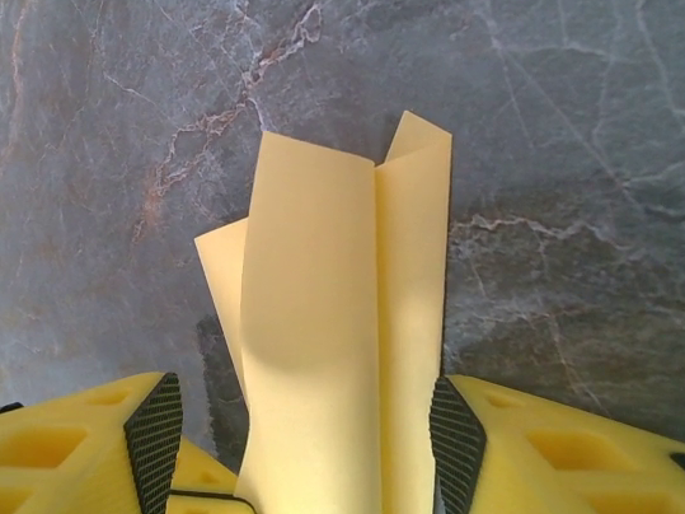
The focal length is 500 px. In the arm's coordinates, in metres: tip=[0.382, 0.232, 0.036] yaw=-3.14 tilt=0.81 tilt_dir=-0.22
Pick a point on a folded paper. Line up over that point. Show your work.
Folded paper: at (325, 326)
Where the gripper would land: (318, 387)
Error right in the picture ≈ 0.000 m
Error up in the picture ≈ 0.013 m
Picture right, in the arm's axes = (cos(yaw), sin(yaw)) = (cos(-3.14), sin(-3.14)) = (-1.000, -0.002)
Picture up, in the arm's axes = (-sin(yaw), cos(yaw)) = (0.002, -1.000)
Move = error right × picture right + error up × picture up = 0.000 × (-1.000, -0.002) + 0.013 × (0.002, -1.000) = (0.000, -0.013) m
Goal = tip + move = (0.382, 0.232) + (0.000, -0.013) = (0.382, 0.219) m
Distance to move = √(0.000² + (-0.013)²) = 0.013 m
Lined up before the move (within 0.02 m)? 0.013 < 0.02, so yes
